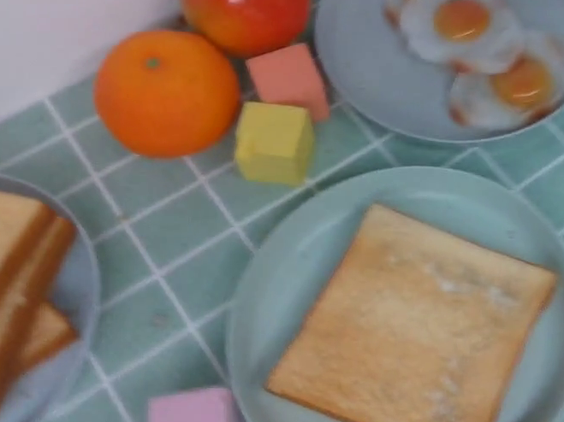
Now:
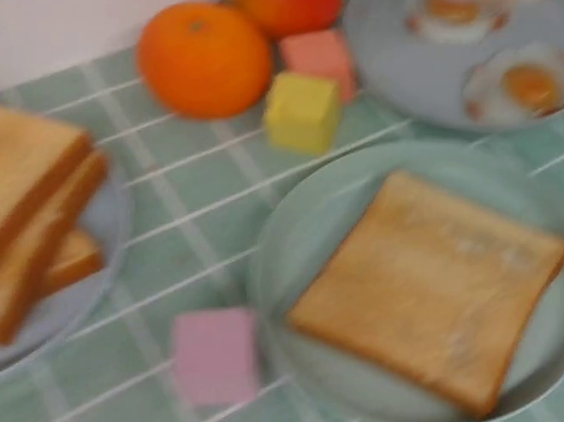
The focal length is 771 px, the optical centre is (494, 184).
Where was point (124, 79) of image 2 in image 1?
[87, 115]
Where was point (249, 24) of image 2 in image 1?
[210, 48]
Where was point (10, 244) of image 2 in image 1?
out of view
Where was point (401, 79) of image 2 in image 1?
[377, 85]
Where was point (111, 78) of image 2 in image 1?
[73, 115]
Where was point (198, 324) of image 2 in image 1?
[178, 407]
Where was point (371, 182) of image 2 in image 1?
[350, 214]
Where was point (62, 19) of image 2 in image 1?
[12, 59]
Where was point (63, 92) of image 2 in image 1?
[27, 133]
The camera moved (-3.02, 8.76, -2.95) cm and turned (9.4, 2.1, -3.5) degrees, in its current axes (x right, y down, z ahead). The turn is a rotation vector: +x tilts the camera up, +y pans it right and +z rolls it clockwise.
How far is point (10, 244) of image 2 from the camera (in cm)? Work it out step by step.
In image 1: out of view, so can't triangulate
Depth by eye ≈ 37.9 cm
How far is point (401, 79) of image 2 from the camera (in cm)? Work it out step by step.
In image 1: (377, 85)
Lens distortion: small
Corrected for the turn = (377, 85) rotated by (-9.4, -2.1, 3.5) degrees = (351, 204)
Disparity in y = 204 - 79 = 125 px
Pixels from centre = 204 - 184 = 20 px
Depth = (focal length · move down - pixels from centre · move ahead) / disparity = (771 · 8.76 - 20 · (-2.95)) / 125 = (6753.96 - (-59)) / 125 = 6812.96 / 125 = 54.5 cm
